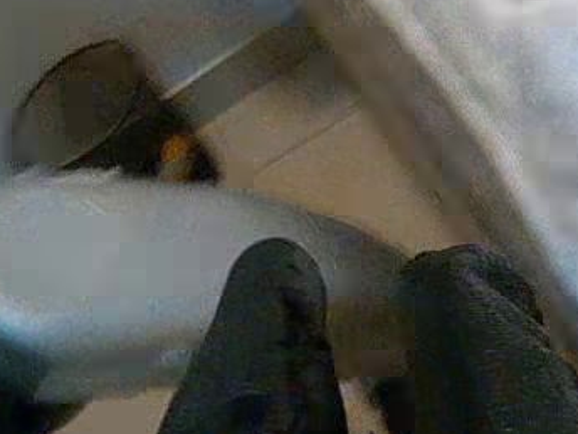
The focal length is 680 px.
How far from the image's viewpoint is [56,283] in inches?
10.49

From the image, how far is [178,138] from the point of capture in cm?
95.7

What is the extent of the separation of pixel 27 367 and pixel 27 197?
69 millimetres

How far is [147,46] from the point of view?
1.001 meters

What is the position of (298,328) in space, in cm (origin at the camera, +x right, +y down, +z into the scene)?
(0.1, 1.3, 7.6)

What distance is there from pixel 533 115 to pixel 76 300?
19.1 cm

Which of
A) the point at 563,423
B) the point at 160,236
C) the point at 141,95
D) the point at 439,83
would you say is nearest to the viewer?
the point at 563,423

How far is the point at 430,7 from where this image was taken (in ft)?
1.023

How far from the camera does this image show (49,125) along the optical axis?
3.075ft

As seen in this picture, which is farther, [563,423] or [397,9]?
[397,9]

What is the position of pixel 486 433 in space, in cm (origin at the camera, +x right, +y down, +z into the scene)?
(1.8, 2.0, 6.1)

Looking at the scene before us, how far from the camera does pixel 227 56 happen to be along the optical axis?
106.0cm

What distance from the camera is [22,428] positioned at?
0.929 feet

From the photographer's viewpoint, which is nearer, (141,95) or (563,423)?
(563,423)

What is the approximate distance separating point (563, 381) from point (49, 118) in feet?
3.146

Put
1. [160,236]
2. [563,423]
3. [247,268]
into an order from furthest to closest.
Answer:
[160,236], [247,268], [563,423]

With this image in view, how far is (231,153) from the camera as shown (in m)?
1.011

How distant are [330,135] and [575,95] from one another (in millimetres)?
710

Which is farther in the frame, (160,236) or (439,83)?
(439,83)

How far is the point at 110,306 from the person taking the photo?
269 millimetres

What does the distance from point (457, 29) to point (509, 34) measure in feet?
0.114

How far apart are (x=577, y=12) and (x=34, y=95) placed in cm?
86.6

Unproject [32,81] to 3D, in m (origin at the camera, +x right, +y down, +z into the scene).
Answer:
(-0.374, -0.197, 0.992)
